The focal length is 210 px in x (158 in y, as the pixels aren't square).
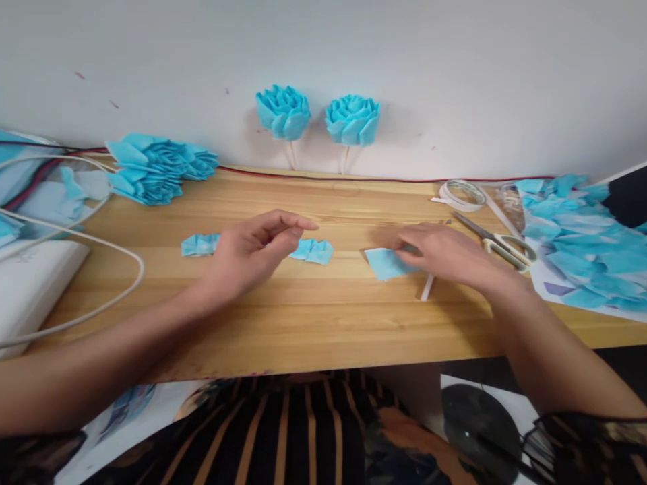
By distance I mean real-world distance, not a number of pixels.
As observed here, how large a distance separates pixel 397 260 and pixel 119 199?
421mm

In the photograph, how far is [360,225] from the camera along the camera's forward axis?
34.0cm

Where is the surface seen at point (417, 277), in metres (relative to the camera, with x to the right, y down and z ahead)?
(0.137, 0.067, 0.301)

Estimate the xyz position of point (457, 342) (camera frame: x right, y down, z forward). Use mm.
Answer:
(164, 162, 251)

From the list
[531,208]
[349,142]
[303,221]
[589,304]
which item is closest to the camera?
[303,221]

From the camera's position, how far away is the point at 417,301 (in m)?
0.280

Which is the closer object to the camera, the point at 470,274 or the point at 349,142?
the point at 470,274

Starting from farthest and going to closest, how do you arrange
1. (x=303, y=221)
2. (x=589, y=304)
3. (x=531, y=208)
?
(x=531, y=208), (x=589, y=304), (x=303, y=221)

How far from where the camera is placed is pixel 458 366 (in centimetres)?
61.1

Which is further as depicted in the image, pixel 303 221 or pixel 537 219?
pixel 537 219

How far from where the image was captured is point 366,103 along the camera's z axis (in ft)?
0.814

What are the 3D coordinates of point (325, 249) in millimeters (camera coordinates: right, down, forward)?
(4, 14, 298)

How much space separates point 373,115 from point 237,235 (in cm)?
24.4

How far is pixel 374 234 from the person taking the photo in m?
0.332

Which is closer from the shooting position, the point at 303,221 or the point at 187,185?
the point at 303,221

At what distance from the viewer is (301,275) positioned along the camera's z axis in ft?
0.956

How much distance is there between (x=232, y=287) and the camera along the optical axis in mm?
173

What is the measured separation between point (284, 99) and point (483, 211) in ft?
1.396

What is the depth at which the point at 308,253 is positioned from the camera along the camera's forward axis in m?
0.291

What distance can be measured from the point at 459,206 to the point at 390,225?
0.154 metres

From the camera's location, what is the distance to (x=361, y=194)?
377 millimetres

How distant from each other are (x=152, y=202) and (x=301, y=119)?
0.795ft

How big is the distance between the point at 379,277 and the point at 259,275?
7.20 inches
